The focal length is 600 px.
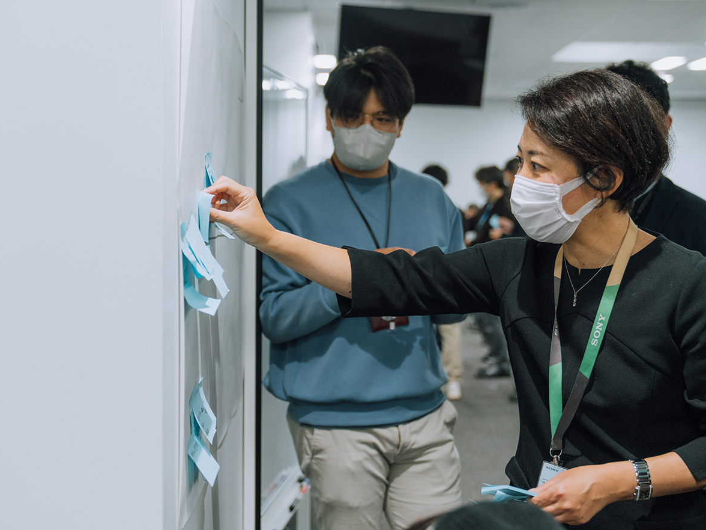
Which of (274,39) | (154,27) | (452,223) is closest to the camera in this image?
(154,27)

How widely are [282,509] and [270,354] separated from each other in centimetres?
73

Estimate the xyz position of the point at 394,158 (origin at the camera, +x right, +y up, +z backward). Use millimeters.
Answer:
(636, 1620, -9132)

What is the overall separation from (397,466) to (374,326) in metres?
0.33

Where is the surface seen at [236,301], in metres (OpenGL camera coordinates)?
(-0.23, -0.07, -1.20)

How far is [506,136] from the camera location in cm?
930

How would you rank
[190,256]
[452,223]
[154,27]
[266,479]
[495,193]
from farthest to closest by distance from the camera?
[495,193], [266,479], [452,223], [190,256], [154,27]

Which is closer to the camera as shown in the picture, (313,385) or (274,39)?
(313,385)

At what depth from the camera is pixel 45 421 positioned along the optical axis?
66 cm

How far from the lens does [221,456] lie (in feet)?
3.49

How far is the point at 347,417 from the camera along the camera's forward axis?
49.8 inches

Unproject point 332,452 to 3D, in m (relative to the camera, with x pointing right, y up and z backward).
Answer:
(-0.04, -0.40, -1.27)

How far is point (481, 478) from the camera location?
2.98m

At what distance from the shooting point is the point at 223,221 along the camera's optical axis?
2.88 feet

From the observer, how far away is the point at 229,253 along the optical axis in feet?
3.61

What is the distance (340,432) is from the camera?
1.27 metres

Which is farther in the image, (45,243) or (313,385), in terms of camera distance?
(313,385)

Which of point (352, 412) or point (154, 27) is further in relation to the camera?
point (352, 412)

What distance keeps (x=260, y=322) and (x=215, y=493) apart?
39 centimetres

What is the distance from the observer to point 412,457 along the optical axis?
1.33 metres

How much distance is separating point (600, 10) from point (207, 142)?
16.0 ft

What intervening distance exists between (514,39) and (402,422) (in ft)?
17.3

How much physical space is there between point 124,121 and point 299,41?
381cm
